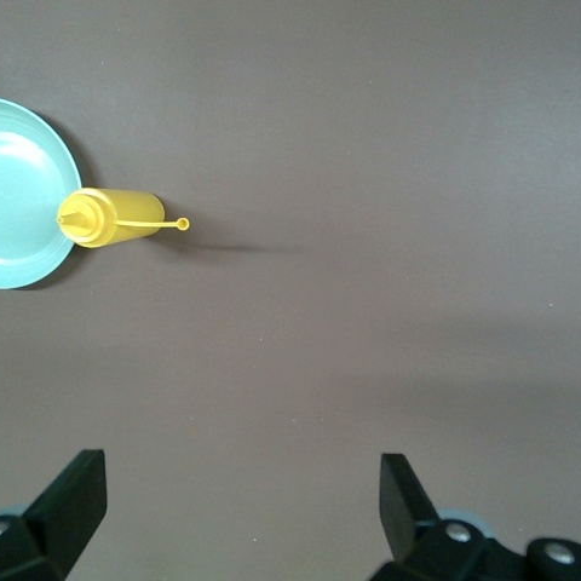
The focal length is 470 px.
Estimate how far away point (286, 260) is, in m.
0.514
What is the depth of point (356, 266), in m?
0.511
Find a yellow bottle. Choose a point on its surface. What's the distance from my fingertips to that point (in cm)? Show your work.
Where the fingertips would meet: at (247, 463), depth ≈ 16.4 cm
Yellow bottle: at (96, 217), depth ≈ 36.6 cm
Ahead = object depth - fingertip depth = 36.6 - 16.4 = 20.2 cm
Right of the fingertips ≈ -13.1 cm
Down from the fingertips ≈ -11.9 cm
Total distance = sqrt(ahead^2 + right^2 + down^2) = sqrt(20.2^2 + (-13.1)^2 + (-11.9)^2) = 26.9 cm
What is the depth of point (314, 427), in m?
0.552
